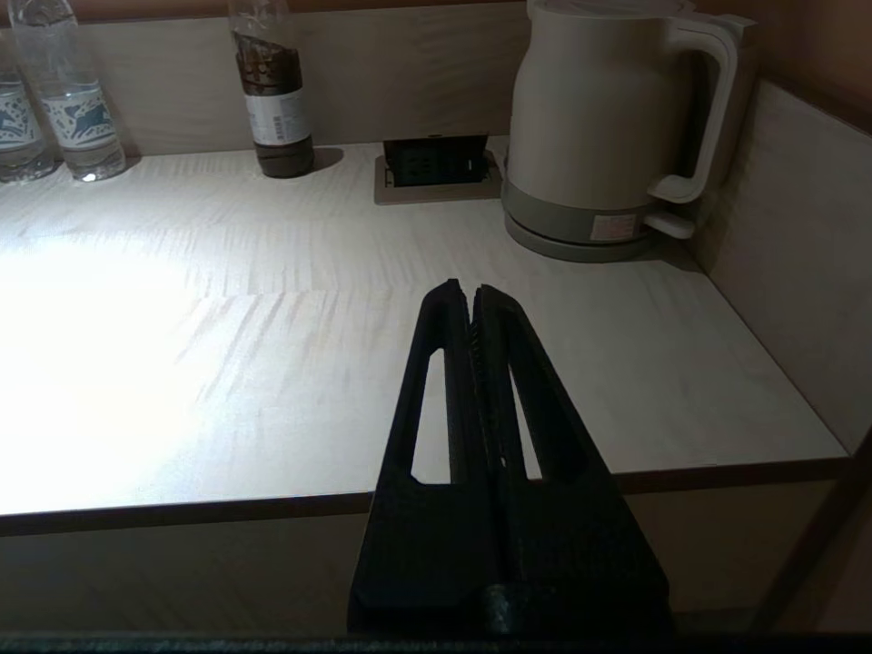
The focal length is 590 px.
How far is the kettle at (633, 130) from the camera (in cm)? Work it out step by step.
Actual size ≈ 16.8 cm
Edges: (511, 117), (733, 142)
Apparent size = √((733 - 511)² + (142 - 117)²) = 223 px
Depth = focal length × actual size / apparent size = 590 × 16.8 / 223 = 44.4 cm
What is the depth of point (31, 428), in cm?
36.9
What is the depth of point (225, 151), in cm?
73.0
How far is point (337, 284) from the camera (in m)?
0.487
